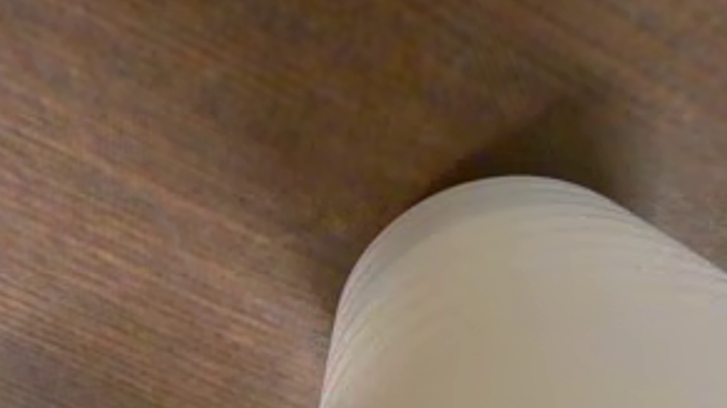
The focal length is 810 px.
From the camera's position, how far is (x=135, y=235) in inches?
5.41

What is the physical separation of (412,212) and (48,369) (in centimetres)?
7.2

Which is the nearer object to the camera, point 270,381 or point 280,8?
point 280,8

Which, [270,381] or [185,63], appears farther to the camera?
[270,381]

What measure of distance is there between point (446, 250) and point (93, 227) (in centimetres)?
6.1

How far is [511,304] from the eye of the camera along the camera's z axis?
9.2 cm

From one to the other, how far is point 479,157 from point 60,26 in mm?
71

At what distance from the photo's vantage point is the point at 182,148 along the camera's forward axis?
5.25 inches

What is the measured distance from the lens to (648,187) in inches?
5.64

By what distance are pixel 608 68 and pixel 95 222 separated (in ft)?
0.293

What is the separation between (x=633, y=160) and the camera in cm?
14.1

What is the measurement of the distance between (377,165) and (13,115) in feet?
0.197

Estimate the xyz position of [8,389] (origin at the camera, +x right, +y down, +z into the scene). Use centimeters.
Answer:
(-6.6, 3.4, 14.5)

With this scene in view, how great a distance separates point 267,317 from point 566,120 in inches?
2.43

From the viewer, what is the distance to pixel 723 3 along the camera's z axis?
5.29 inches

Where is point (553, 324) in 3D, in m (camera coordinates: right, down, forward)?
(0.020, 0.013, 0.085)

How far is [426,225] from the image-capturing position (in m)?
0.131

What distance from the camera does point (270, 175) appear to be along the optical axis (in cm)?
13.6

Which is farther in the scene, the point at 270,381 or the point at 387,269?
the point at 270,381

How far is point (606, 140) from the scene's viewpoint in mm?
140

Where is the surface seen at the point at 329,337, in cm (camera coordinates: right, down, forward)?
(-0.6, 2.4, 14.7)
